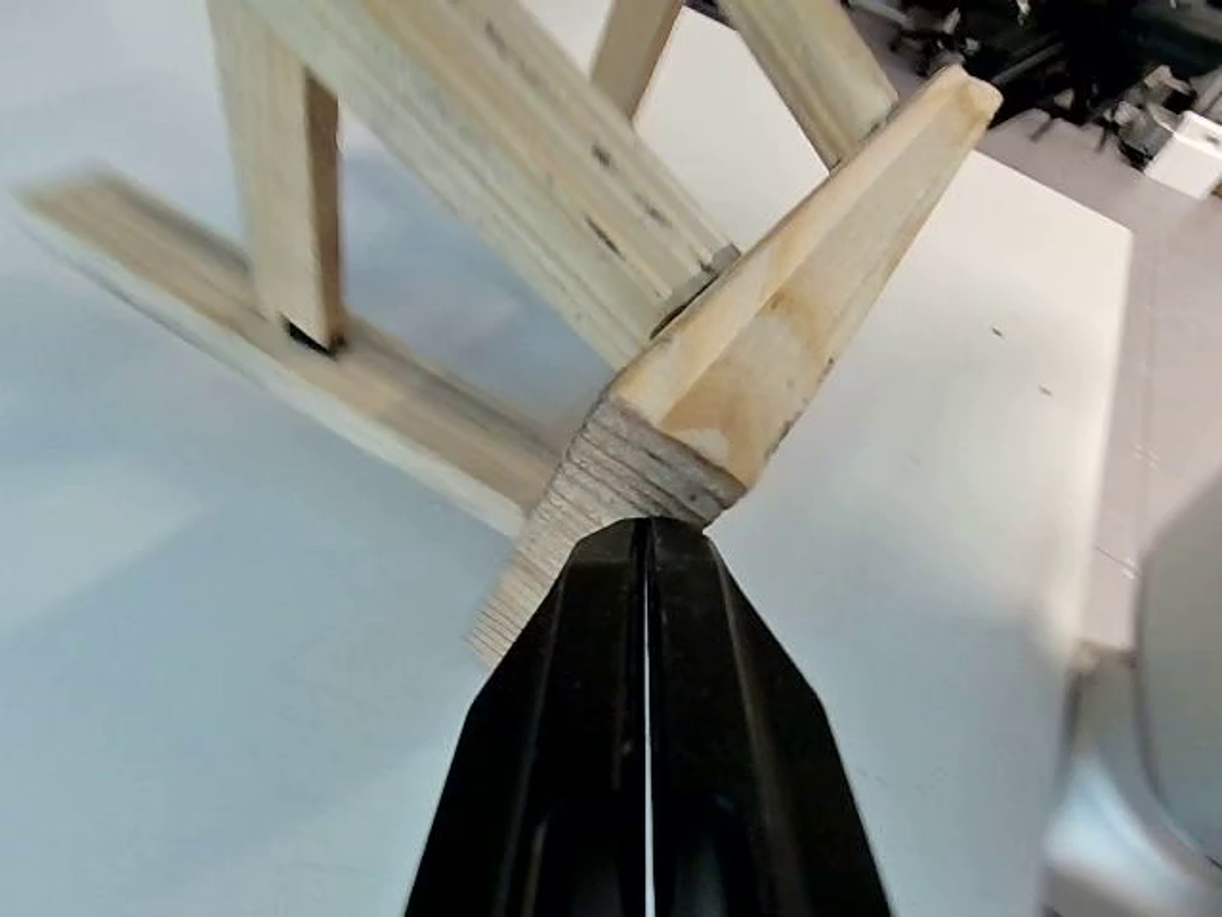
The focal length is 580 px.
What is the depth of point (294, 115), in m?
0.12
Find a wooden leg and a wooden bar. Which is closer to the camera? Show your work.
Wooden leg: at (680, 434), depth: about 8.7 cm
Wooden bar: at (384, 400), depth: about 16.7 cm
Comparison: 8.7 < 16.7
Closer to the camera: wooden leg
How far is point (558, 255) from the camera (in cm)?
10.8
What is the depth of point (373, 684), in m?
0.17
